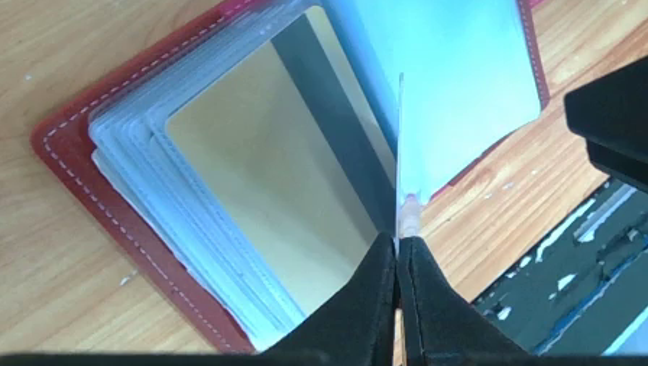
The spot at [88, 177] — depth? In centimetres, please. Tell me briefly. Roughly 16.9 cm.
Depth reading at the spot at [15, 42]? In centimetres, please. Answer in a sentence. It's about 15.4 cm away.
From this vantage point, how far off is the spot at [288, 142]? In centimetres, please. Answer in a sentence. It's roughly 17.8 cm from the lens.
